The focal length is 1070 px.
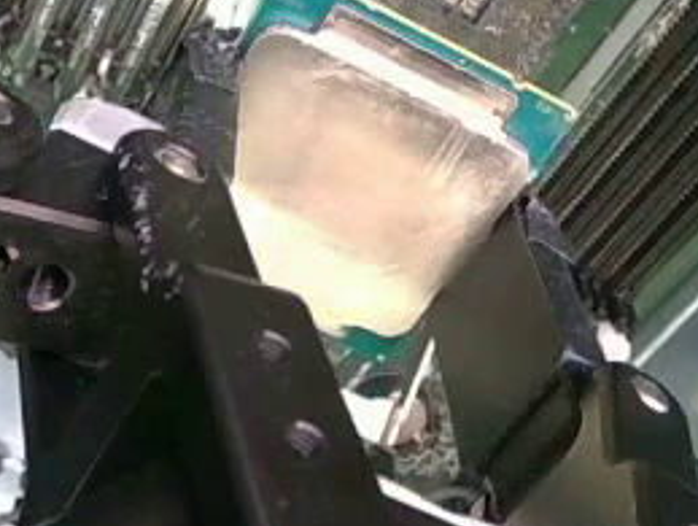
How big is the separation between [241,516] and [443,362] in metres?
0.082

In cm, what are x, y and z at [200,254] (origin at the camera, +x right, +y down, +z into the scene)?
(-1.4, -0.1, 9.9)

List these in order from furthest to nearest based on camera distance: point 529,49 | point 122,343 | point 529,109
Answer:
point 529,49 > point 529,109 > point 122,343

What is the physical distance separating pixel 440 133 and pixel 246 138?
2.6 cm

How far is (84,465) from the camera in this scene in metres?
0.095

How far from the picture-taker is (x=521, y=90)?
143 millimetres

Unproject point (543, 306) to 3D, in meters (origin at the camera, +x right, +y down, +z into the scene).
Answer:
(0.024, 0.005, 0.136)

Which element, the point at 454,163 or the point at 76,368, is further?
the point at 454,163

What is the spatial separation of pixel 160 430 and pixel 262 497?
0.022 meters

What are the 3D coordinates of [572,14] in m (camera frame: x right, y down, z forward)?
(0.046, -0.051, 0.221)

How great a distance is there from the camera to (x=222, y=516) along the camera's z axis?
7.3 centimetres

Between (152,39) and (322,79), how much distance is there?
0.315 feet

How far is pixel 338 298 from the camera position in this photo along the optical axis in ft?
0.521

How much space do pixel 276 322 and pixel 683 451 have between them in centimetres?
5.0

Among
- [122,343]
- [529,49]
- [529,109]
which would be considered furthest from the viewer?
[529,49]

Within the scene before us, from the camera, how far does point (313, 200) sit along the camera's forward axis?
0.148m

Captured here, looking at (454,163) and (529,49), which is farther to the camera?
(529,49)

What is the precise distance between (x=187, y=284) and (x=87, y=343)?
2.3 centimetres

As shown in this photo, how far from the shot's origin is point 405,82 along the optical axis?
0.453ft

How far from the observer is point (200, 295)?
8.8 cm

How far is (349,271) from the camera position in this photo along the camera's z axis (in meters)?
0.156

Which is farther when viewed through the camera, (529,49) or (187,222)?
(529,49)

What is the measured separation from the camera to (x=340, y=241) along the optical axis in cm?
15.2
